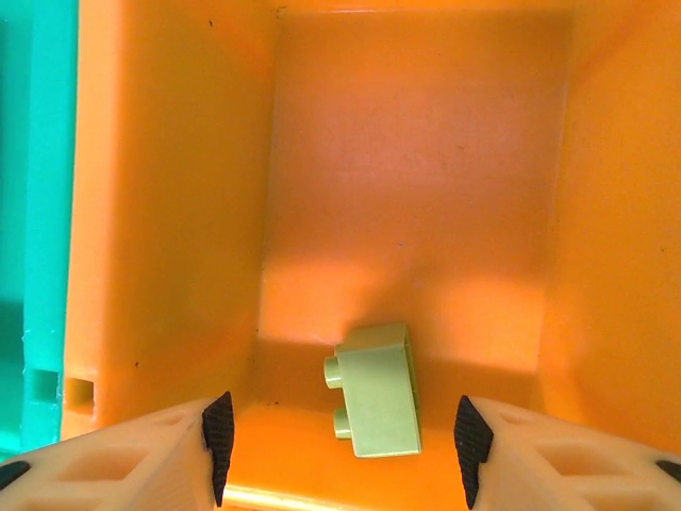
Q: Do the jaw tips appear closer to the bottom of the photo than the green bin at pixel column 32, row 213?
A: yes
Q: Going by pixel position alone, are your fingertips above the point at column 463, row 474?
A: yes
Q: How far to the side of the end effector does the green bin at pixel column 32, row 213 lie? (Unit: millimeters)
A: 63 millimeters to the left
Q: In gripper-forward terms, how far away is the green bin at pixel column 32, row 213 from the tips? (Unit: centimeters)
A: 1.1 centimeters
